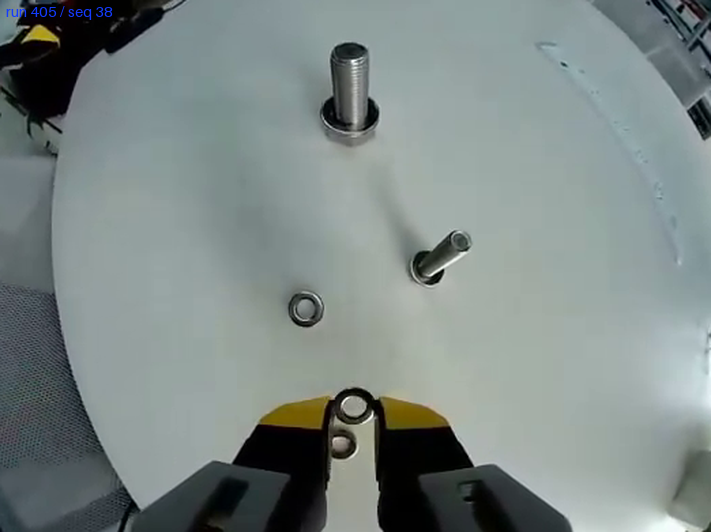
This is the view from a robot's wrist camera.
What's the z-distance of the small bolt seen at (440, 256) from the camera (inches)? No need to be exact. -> 5
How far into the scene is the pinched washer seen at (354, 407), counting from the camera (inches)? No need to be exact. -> 5
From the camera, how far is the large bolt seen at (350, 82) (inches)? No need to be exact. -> 5
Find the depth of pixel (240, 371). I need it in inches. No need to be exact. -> 6
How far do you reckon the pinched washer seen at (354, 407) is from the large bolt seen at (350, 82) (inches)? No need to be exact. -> 6
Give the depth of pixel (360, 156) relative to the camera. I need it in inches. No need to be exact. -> 7
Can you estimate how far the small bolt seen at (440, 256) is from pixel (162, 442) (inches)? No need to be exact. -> 8
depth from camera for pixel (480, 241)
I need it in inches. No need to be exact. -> 7
